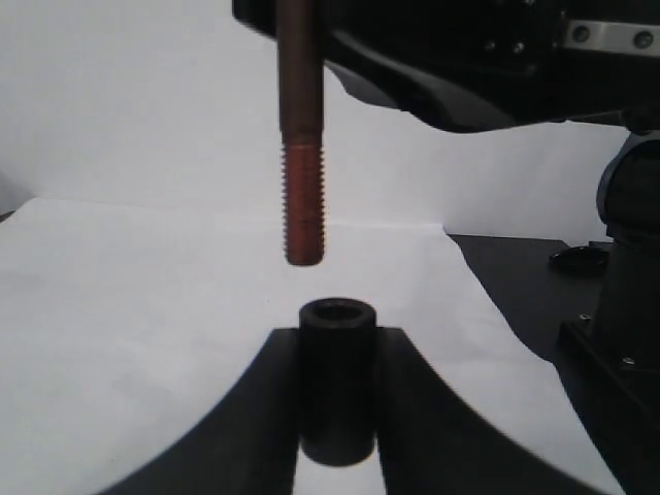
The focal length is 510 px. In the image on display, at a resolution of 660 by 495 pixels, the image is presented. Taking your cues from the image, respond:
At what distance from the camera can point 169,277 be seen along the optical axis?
51.2 cm

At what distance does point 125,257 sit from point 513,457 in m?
0.549

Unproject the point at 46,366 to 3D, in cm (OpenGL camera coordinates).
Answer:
(-19.8, -9.8, -35.9)

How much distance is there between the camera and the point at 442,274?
1.843 ft

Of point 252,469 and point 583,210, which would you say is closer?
point 252,469

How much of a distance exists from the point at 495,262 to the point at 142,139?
1.618 ft

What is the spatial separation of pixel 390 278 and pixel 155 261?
254 millimetres

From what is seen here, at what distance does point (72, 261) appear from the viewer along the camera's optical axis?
0.537 m

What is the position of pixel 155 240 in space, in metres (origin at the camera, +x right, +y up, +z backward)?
(-0.210, -0.018, -0.613)

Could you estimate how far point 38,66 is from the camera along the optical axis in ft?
2.219

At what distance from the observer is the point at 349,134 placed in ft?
2.288

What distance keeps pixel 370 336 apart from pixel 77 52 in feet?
2.303

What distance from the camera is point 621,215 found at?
368mm

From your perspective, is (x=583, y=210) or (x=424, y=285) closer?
(x=424, y=285)

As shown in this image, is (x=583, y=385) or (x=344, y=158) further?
(x=344, y=158)

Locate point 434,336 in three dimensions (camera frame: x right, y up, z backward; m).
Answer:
(0.088, -0.094, -0.431)

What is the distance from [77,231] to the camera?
0.627 m

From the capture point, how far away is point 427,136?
2.268 feet

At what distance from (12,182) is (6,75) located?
0.481 ft

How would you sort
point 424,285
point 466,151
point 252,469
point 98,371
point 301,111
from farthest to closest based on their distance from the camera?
point 466,151 > point 424,285 > point 98,371 > point 301,111 > point 252,469

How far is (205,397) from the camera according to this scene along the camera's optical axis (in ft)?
1.102

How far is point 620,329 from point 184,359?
1.087ft

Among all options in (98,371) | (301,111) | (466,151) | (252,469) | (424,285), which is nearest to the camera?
(252,469)
